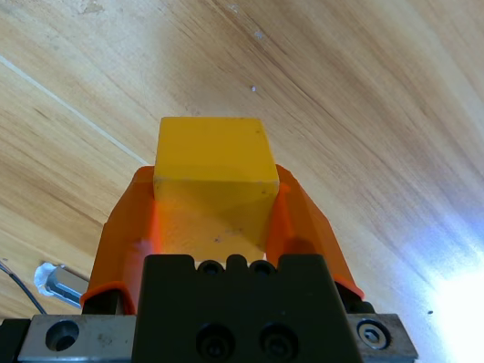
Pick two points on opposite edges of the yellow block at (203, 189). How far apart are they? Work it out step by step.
Physical size ≈ 4.2 cm
Endpoints: (154, 189), (277, 189)
Apparent size = 277 - 154 = 123 px
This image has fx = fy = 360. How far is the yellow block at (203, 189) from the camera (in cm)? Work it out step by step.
Depth = focal length * physical size / apparent size = 360 * 4.2 / 123 = 12.3 cm
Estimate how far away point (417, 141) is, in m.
0.22
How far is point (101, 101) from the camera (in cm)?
20.2
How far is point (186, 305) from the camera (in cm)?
7.1
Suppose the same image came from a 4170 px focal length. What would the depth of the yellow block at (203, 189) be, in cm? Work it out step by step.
Depth = focal length * physical size / apparent size = 4170 * 4.2 / 123 = 142.4 cm
